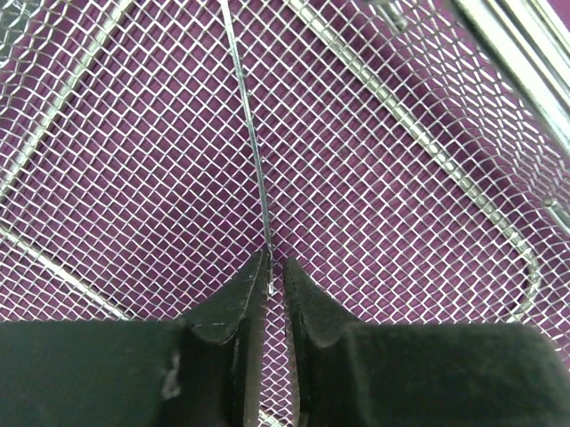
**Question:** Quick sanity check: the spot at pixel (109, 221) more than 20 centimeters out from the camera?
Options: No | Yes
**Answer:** No

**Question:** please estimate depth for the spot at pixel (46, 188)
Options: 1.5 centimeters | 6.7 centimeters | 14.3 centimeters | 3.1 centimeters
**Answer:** 14.3 centimeters

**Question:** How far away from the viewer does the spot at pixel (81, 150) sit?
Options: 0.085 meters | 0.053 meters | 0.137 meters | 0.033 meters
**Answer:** 0.137 meters

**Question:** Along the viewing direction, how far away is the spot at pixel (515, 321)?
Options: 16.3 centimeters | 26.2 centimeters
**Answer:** 16.3 centimeters

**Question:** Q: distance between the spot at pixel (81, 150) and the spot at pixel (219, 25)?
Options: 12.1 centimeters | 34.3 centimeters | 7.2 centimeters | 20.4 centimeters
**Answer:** 7.2 centimeters

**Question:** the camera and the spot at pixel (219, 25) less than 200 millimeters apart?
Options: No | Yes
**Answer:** Yes

